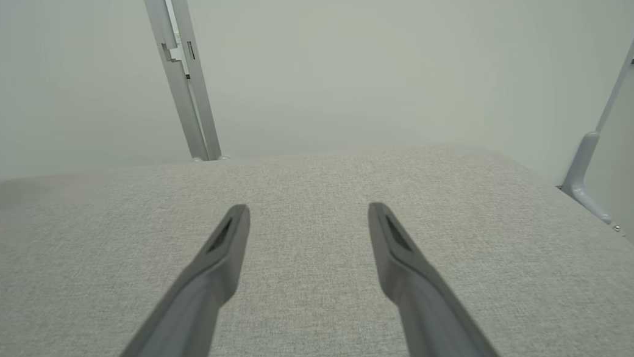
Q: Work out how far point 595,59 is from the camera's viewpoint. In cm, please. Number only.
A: 68.1
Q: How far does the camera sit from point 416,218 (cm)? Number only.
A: 29.4
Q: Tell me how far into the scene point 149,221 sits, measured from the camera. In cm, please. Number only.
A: 29.6
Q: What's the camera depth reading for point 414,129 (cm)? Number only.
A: 73.7
